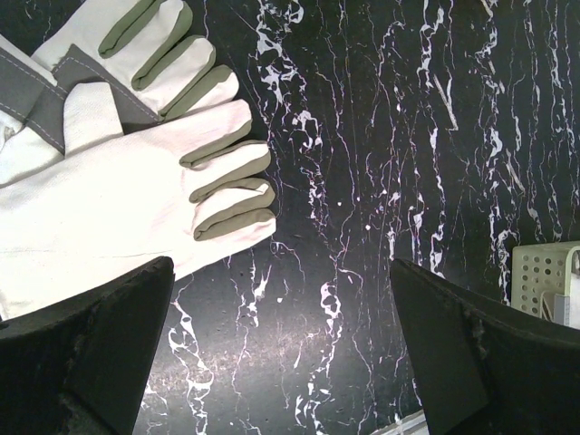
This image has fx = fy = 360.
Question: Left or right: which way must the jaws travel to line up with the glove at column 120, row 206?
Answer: Left

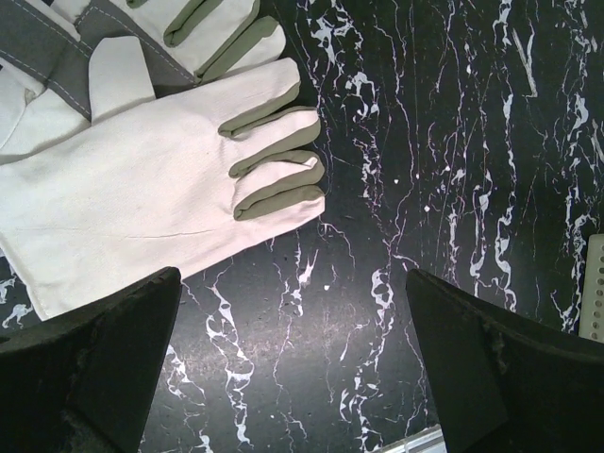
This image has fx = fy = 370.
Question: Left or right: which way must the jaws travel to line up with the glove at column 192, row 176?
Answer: Left

